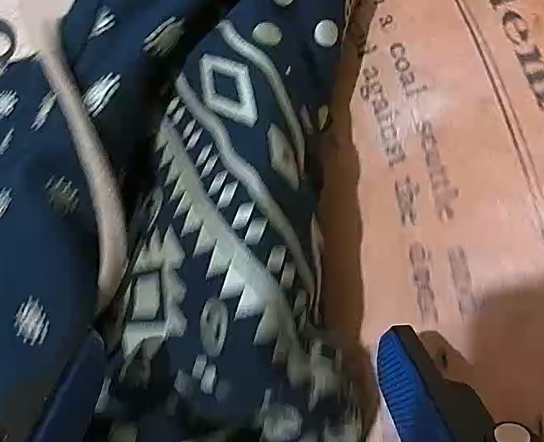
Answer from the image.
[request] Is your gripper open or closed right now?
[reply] It is open
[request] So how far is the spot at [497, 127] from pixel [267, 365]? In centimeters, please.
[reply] roughly 9.1 centimeters
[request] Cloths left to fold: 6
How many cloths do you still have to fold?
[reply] You have 6 cloths left to fold.
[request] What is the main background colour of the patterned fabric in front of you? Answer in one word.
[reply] Navy
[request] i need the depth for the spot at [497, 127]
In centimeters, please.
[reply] roughly 13.3 centimeters
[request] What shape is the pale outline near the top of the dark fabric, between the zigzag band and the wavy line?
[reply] A diamond-like four-sided shape
